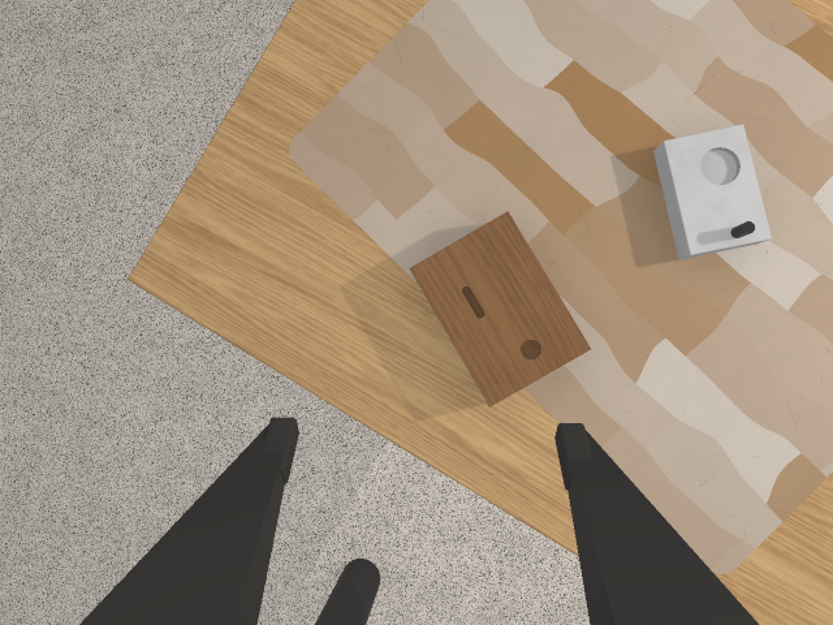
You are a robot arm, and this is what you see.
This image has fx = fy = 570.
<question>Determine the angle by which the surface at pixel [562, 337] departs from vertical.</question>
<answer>90 deg</answer>
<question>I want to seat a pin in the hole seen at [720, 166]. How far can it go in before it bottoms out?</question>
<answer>0.6 cm</answer>
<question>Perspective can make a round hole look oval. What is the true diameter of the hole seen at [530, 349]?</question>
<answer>1.7 cm</answer>
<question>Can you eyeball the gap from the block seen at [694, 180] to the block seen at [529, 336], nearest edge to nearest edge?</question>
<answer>11.4 cm</answer>
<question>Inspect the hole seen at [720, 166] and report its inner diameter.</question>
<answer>3.2 cm</answer>
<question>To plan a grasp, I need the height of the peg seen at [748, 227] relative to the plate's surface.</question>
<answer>1.9 cm</answer>
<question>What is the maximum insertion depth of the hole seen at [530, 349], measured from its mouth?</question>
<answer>0.9 cm</answer>
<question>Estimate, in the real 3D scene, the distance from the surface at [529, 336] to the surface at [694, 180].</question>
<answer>19.4 cm</answer>
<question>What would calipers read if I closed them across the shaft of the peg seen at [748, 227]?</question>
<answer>1.0 cm</answer>
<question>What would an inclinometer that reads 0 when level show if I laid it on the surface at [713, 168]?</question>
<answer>0 deg</answer>
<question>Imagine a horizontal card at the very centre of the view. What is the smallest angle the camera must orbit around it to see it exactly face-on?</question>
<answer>6 deg</answer>
